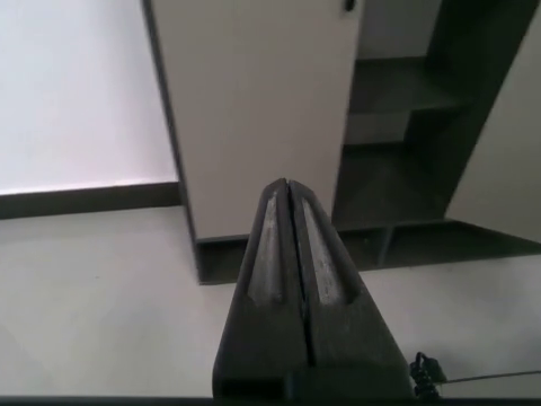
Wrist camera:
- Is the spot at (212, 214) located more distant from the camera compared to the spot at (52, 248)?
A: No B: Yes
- A
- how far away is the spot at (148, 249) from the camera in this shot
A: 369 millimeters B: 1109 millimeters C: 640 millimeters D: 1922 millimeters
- C
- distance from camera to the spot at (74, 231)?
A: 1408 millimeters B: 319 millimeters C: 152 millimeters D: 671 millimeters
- D
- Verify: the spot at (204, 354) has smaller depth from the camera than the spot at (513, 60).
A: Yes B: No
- B
